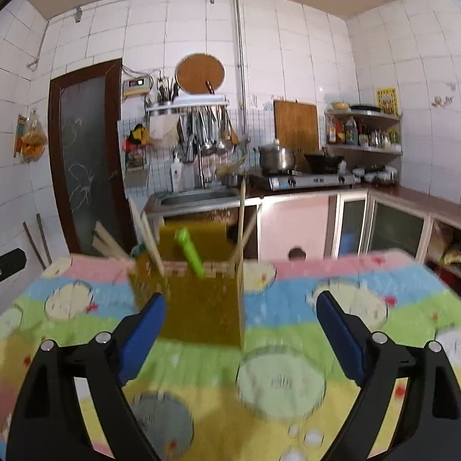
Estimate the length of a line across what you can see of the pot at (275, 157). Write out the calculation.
True span: about 22.4 cm
Edges: (259, 157), (294, 154)
Apparent span = sqrt((294 - 259)^2 + (157 - 154)^2) = 35 px
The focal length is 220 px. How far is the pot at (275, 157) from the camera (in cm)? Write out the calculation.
Distance from the camera = focal length * true span / apparent span = 220 * 22.4 / 35 = 140.8 cm
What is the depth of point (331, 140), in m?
1.750
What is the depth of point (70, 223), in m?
1.364
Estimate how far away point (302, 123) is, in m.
1.659
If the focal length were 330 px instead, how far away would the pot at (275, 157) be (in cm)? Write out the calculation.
Distance from the camera = focal length * true span / apparent span = 330 * 22.4 / 35 = 211.2 cm
